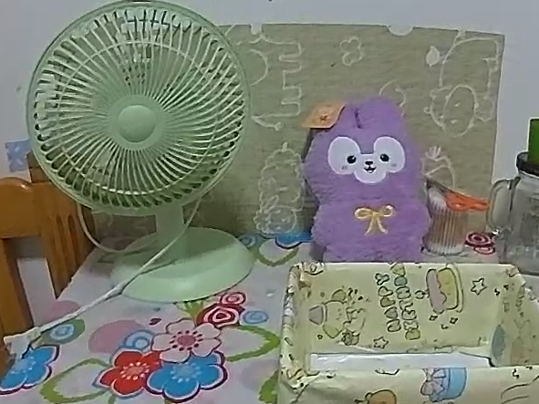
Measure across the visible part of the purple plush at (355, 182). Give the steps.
Physical span: about 13.5 cm
Edges: (312, 188), (422, 175)
Span in the image = sqrt((422 - 312)^2 + (188 - 175)^2) = 111 px
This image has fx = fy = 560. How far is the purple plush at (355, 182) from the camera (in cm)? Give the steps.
Distance = focal length * physical span / span in the image = 560 * 13.5 / 111 = 68.1 cm
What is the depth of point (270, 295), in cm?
63.2
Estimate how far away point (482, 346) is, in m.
0.500
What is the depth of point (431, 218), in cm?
70.7
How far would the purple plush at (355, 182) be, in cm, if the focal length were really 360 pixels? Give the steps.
Distance = focal length * physical span / span in the image = 360 * 13.5 / 111 = 43.8 cm
